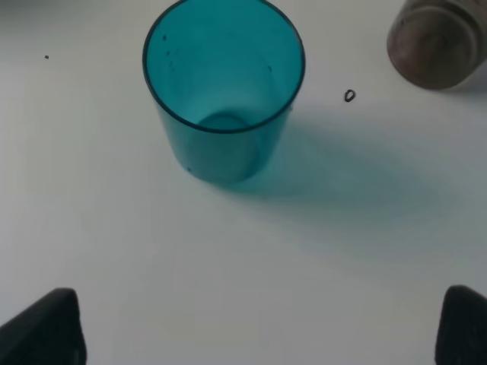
Projected onto the approach axis, the distance from the fingertips to the cup @ (428, 57) comes to 20.9 centimeters.
In the left-right direction, the cup @ (428, 57) is displaced from the claw by 12.3 centimeters right.
The TCP, moving up or down in the tool frame to center on the cup @ (428, 57), needs to go 3.2 centimeters up.
